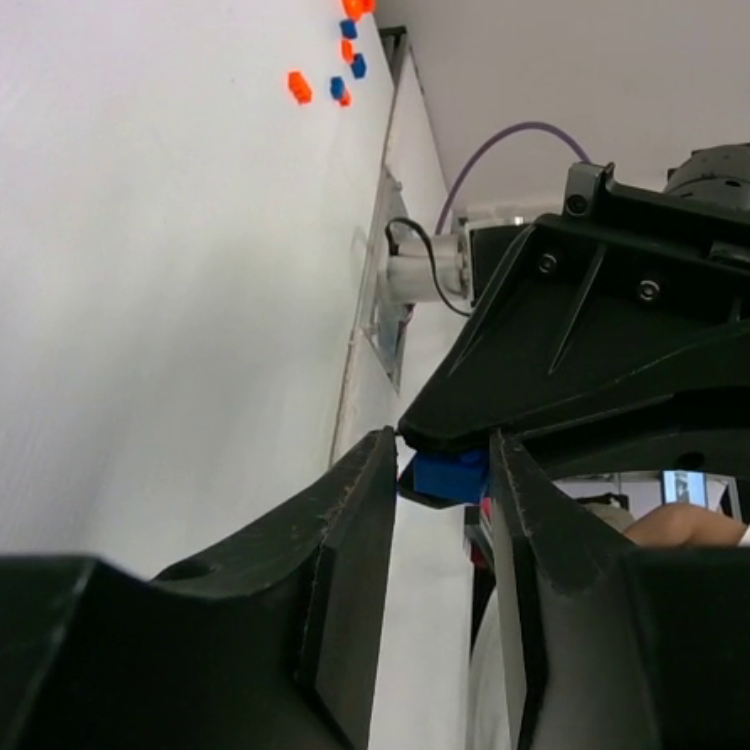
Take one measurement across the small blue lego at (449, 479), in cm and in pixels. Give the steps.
Actual size ≈ 1.0 cm
Edges: (449, 456), (449, 500)
Size in the image = 500 - 456 = 44 px
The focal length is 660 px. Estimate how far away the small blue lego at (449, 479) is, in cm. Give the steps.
Distance = focal length · actual size / size in the image = 660 · 1.0 / 44 = 15.0 cm
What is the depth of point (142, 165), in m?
0.302
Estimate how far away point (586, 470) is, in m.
0.169
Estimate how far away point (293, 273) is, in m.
0.459
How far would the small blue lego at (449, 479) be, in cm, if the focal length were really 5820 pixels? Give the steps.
Distance = focal length · actual size / size in the image = 5820 · 1.0 / 44 = 132.3 cm
